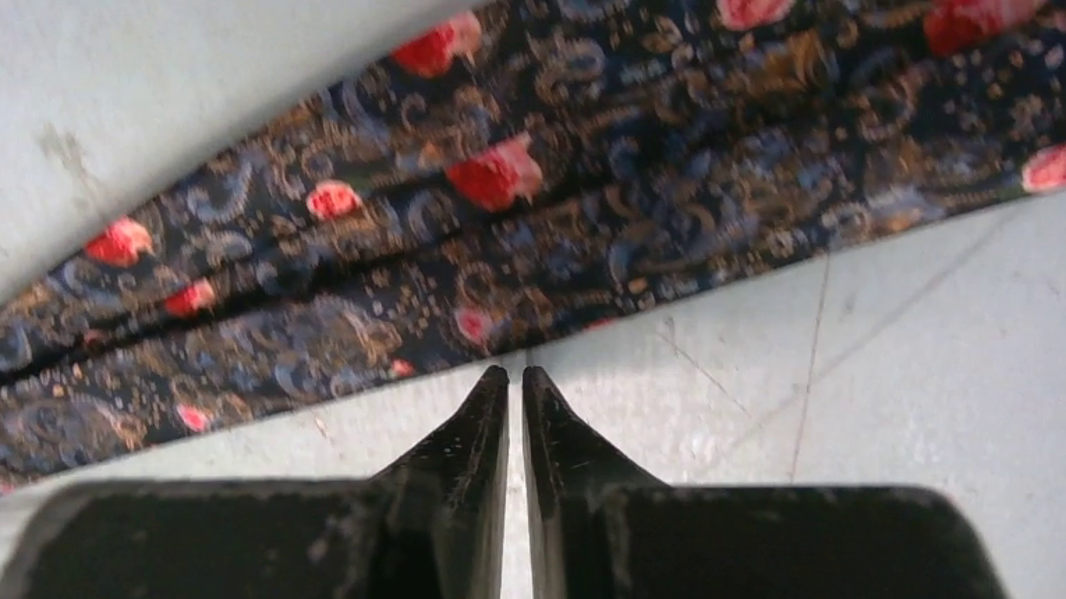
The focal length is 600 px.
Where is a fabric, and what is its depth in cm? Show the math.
Pixel: (640, 135)
Endpoints: (440, 25), (536, 343)
Size in pixels = sqrt((536 - 440)**2 + (343 - 25)**2) = 332 px
True size ~ 6.7 cm
Distance from the camera = focal length * true size / size in pixels = 600 * 6.7 / 332 = 12.1 cm
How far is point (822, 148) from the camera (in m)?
0.102
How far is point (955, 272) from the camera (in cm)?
12.5
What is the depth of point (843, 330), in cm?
13.5
